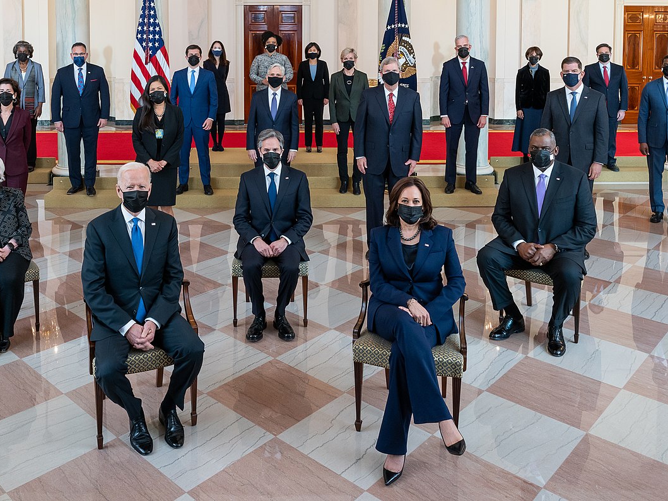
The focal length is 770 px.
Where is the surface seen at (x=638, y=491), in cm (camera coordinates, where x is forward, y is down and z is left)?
(350, 108, -136)

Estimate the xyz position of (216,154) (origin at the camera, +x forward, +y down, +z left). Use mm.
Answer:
(11996, -1507, 1852)

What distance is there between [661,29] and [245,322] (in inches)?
631

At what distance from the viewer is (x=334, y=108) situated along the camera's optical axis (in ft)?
33.8

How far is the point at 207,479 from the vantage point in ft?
11.6

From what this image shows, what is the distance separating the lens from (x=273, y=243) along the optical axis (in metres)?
5.39

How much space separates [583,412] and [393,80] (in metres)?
3.58

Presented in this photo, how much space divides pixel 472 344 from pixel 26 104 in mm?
8187

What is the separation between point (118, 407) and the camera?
14.0 ft

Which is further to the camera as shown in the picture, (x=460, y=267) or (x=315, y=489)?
(x=460, y=267)

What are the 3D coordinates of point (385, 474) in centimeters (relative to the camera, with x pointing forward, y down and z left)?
(353, 103, -23)

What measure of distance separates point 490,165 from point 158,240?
8.66 meters

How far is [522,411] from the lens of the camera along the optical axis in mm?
4265

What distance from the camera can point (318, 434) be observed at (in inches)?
157

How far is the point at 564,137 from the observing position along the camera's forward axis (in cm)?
721

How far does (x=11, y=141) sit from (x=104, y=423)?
15.6 ft

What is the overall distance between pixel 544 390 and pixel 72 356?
298cm

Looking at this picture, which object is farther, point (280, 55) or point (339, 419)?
point (280, 55)

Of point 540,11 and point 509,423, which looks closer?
point 509,423

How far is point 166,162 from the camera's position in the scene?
7.81 meters

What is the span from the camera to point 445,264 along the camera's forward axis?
4.21 metres

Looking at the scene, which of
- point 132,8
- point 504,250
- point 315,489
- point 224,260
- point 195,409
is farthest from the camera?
point 132,8

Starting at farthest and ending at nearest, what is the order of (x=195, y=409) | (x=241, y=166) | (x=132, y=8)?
(x=132, y=8) > (x=241, y=166) > (x=195, y=409)
